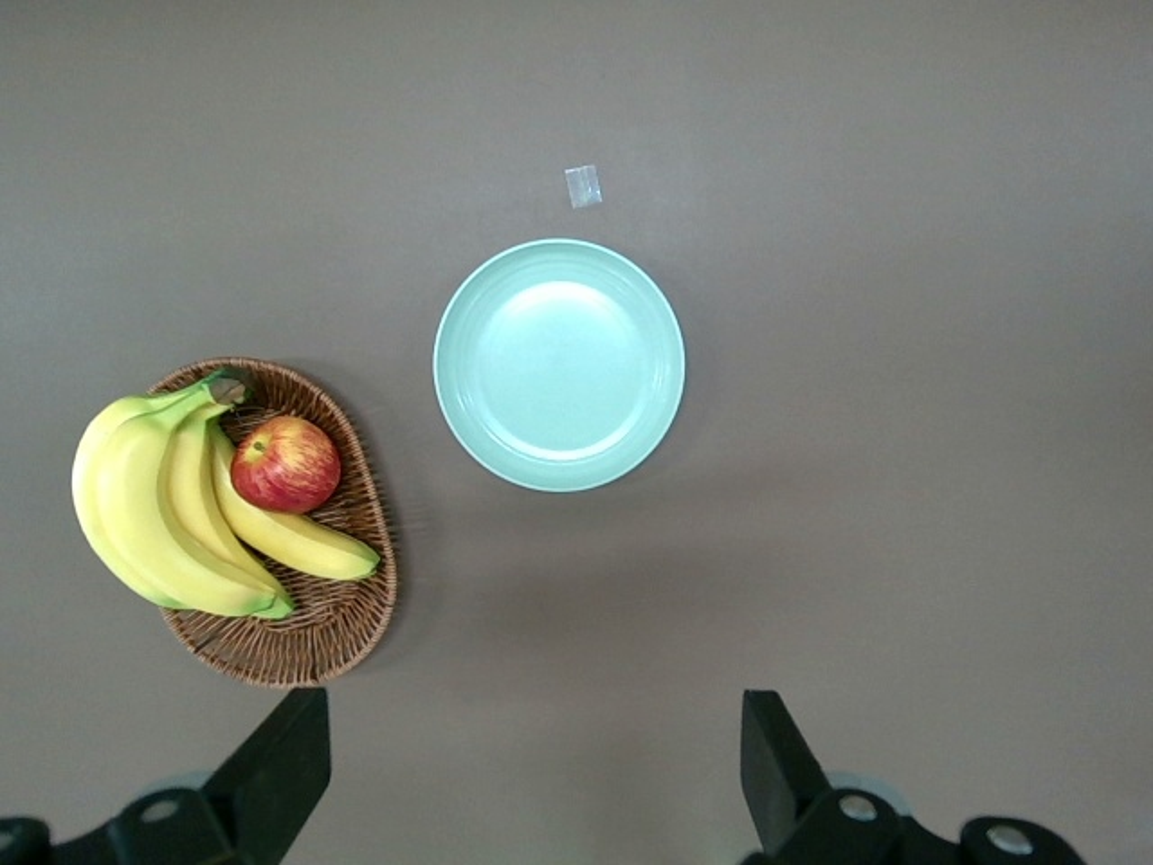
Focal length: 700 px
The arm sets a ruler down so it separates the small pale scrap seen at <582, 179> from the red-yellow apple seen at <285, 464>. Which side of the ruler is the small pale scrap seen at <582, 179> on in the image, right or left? right
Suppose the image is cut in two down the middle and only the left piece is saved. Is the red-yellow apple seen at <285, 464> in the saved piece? yes
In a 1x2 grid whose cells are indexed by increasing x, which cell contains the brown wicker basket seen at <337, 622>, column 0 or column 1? column 0
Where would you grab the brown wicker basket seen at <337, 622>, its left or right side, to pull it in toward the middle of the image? right
